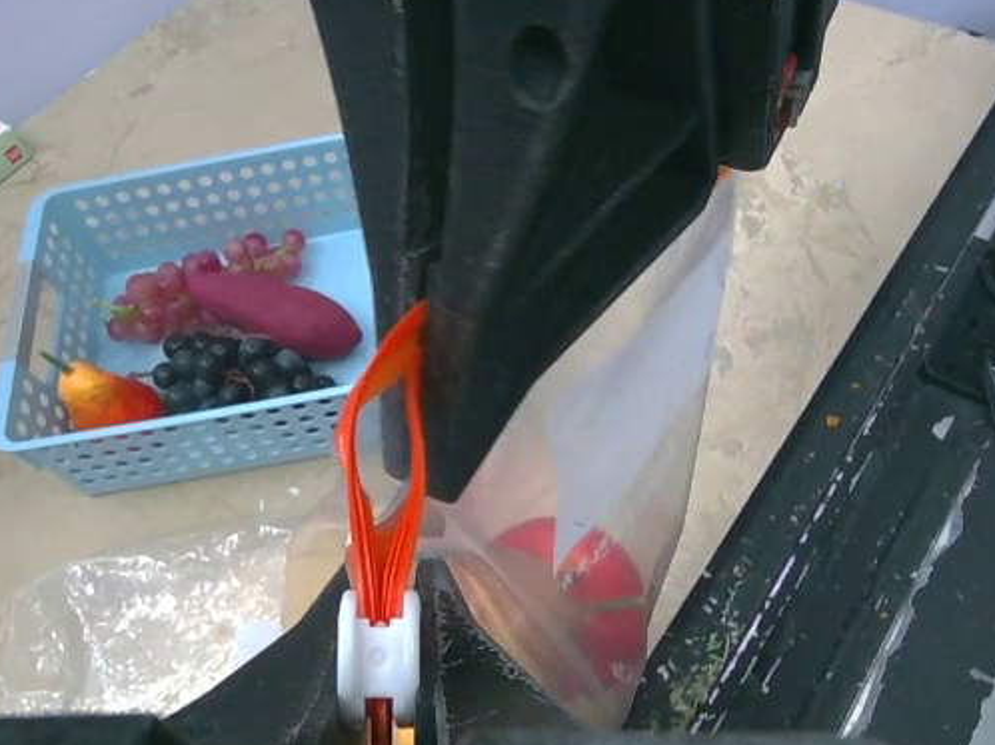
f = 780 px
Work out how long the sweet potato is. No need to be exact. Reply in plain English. The longest visible dimension of the sweet potato is 11cm.
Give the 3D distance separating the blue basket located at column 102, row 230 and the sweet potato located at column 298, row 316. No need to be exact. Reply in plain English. The straight-line distance between the blue basket located at column 102, row 230 and the sweet potato located at column 298, row 316 is 18cm.
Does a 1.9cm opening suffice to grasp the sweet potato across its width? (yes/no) No
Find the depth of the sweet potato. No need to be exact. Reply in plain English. The image puts the sweet potato at a depth of 50cm.
